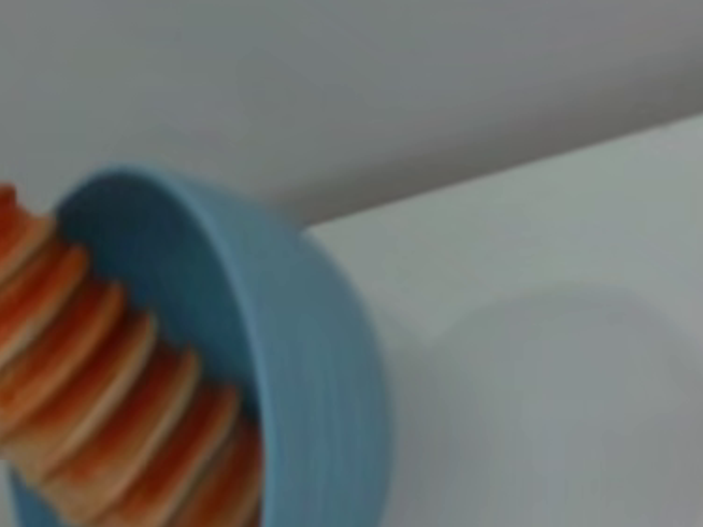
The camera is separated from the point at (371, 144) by 0.58 meters.
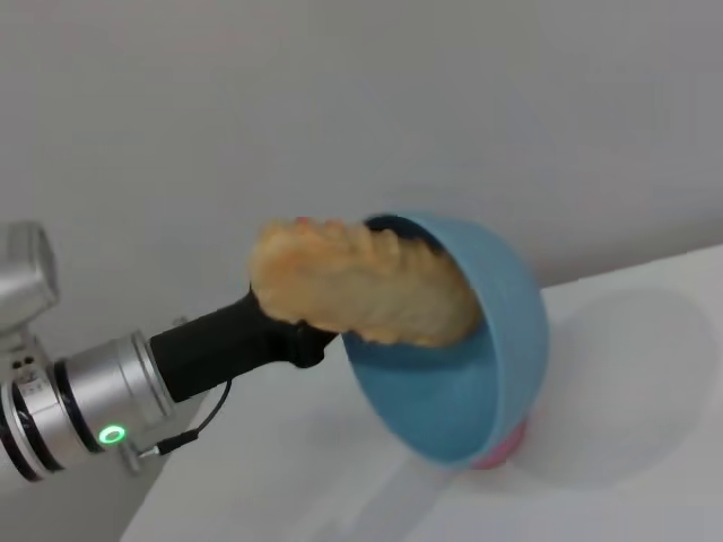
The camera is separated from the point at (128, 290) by 0.87 meters.
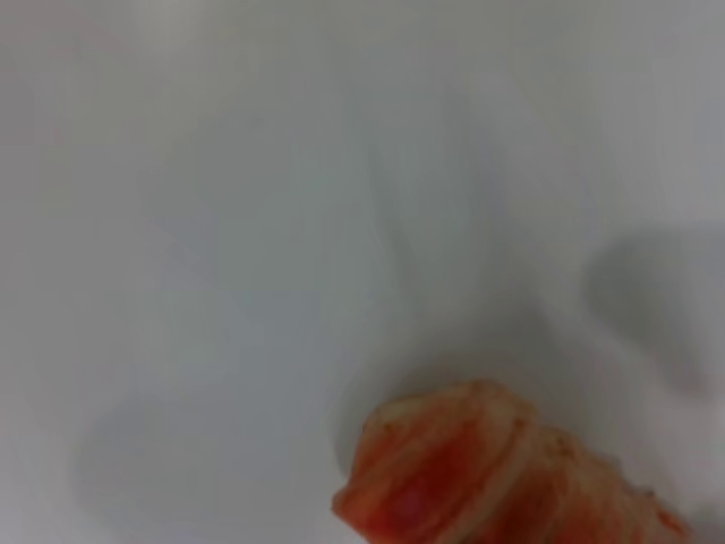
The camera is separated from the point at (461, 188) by 0.19 meters.
